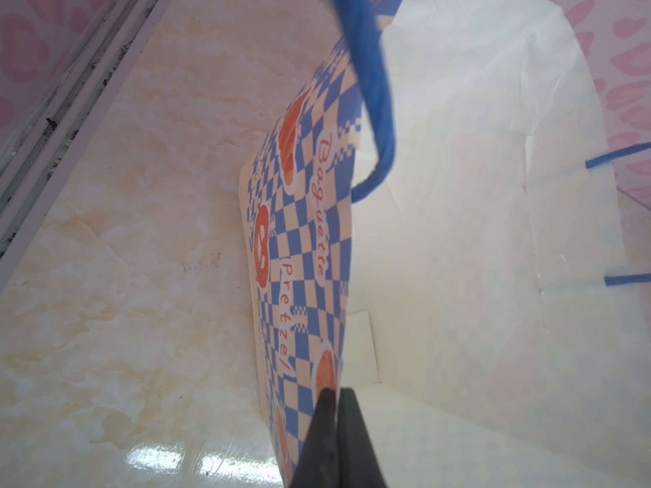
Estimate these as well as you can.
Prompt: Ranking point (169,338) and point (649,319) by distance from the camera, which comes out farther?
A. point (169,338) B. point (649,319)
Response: B

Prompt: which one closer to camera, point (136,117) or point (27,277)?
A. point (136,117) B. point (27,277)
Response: B

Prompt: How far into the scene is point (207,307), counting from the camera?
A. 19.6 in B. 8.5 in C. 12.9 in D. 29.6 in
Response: C

